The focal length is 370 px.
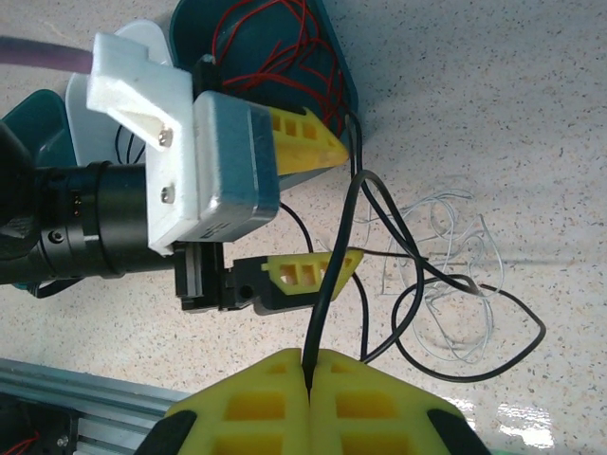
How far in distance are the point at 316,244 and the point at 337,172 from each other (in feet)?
0.25

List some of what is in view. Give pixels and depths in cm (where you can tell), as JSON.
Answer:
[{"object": "black cable", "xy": [320, 312]}, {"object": "dark teal bin", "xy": [346, 84], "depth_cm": 31.6}]

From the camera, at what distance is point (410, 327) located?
34.2cm

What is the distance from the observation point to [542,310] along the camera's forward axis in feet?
1.00

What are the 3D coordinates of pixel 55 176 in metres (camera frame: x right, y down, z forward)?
(-0.116, -0.025, 0.171)

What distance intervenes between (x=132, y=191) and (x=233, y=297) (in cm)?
6.9

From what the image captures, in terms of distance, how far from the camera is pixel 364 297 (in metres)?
0.36

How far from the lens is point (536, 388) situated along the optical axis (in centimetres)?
30.0

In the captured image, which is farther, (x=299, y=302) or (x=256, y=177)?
(x=299, y=302)

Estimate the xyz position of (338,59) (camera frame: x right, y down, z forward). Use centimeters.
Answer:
(2.9, -14.9, 32.0)

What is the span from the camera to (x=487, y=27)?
13.35 inches

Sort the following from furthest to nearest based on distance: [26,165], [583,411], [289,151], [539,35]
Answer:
[539,35] → [583,411] → [289,151] → [26,165]

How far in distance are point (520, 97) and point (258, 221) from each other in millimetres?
306

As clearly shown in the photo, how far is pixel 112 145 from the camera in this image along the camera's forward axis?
1.611 ft

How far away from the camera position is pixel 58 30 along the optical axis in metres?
0.58

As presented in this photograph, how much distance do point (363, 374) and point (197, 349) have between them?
0.39 meters

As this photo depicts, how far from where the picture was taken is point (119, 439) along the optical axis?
460mm

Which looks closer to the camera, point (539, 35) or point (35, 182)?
point (35, 182)
